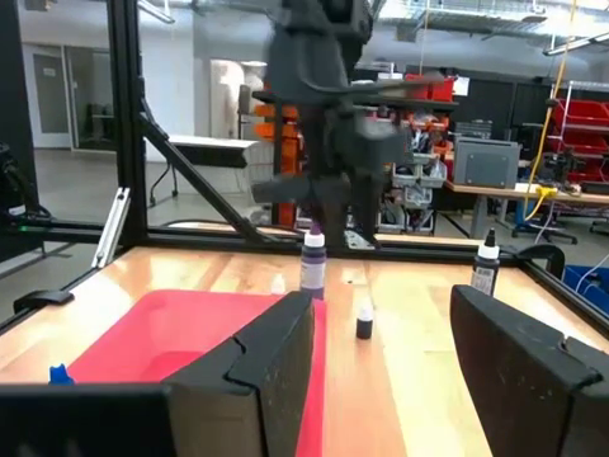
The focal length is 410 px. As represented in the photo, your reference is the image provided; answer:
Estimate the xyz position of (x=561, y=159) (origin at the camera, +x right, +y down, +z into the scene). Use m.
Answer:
(1.608, -0.433, 2.429)

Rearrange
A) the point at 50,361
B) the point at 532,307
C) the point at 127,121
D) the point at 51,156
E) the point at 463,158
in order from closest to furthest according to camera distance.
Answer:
1. the point at 50,361
2. the point at 532,307
3. the point at 127,121
4. the point at 463,158
5. the point at 51,156

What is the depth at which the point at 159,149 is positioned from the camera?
71.2 centimetres

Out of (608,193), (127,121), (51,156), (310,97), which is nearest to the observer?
(310,97)

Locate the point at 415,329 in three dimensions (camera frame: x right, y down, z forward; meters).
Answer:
(0.143, 0.129, 0.516)

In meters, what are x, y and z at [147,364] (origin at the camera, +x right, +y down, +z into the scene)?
(-0.155, 0.137, 0.425)

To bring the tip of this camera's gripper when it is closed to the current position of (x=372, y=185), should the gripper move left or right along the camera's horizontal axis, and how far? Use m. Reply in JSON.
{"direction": "right", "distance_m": 0.049}

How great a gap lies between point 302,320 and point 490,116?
3853 millimetres

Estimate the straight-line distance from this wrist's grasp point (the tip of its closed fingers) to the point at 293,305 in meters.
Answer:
0.029

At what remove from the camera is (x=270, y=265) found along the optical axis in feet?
2.369

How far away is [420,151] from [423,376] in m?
1.867

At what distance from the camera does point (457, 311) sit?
97mm

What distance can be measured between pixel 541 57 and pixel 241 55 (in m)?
3.155

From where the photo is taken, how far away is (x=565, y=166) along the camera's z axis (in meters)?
2.388

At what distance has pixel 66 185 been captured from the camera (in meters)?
3.612

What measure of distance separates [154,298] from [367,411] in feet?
0.784

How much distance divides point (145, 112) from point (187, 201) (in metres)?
2.904

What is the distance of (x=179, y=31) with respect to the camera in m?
4.467

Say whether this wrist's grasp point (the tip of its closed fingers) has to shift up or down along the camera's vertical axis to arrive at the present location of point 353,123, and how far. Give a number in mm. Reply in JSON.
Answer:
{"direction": "up", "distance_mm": 116}

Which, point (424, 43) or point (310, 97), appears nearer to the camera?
point (310, 97)

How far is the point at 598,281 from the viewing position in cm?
227.3

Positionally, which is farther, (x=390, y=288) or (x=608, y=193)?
(x=608, y=193)

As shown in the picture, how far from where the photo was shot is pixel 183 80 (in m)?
4.554

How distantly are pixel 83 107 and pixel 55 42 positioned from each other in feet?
1.955

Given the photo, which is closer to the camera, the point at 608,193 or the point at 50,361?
the point at 50,361

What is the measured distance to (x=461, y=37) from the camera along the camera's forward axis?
4085 millimetres

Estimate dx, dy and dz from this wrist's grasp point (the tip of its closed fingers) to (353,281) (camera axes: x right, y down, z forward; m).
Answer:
(0.060, 0.067, 0.558)
